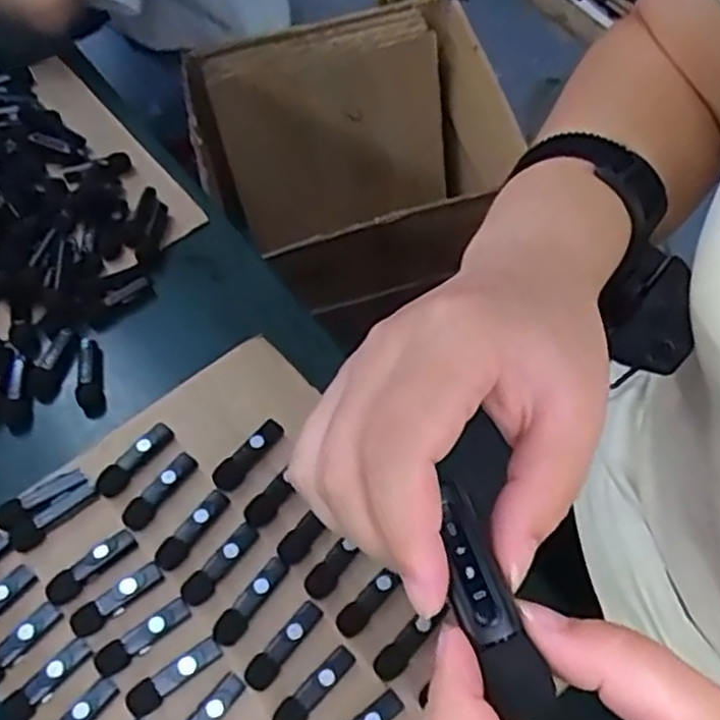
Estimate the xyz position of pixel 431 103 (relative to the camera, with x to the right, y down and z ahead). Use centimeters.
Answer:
(10.0, -35.6, 106.1)

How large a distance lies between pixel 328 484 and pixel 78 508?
38.8cm

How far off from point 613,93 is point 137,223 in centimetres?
51.2

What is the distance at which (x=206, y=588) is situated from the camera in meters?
0.507

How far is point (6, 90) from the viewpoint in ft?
2.670

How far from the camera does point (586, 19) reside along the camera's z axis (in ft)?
5.738

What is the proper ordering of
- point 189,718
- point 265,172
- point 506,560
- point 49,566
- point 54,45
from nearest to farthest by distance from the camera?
point 506,560 < point 189,718 < point 49,566 < point 54,45 < point 265,172

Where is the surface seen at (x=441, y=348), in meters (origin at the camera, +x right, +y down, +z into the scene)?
(0.022, -0.003, 0.200)

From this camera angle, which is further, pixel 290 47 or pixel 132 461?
pixel 290 47

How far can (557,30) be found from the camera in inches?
69.18

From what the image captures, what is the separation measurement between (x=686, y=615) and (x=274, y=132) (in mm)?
833

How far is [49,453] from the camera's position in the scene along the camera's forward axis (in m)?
0.657

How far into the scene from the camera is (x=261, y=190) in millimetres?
1063

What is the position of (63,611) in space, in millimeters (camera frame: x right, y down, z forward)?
(-196, 167, 497)

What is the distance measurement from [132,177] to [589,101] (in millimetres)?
533

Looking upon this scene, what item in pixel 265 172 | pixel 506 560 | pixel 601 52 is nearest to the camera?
pixel 506 560

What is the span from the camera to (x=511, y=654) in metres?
0.188

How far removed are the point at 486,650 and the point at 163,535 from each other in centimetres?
38.8

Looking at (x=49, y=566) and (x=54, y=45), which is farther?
(x=54, y=45)

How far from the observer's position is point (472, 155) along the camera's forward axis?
1.017m

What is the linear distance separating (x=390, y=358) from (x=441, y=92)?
35.53 inches

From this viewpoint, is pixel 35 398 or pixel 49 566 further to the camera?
pixel 35 398

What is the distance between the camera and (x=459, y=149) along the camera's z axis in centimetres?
104.6
